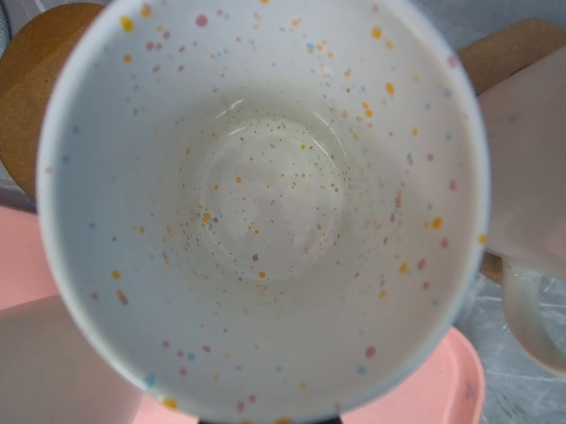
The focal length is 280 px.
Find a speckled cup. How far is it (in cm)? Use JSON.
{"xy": [262, 182], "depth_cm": 13.3}
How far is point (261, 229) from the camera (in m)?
0.134
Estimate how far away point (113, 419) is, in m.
0.111
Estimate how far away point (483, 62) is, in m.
0.146
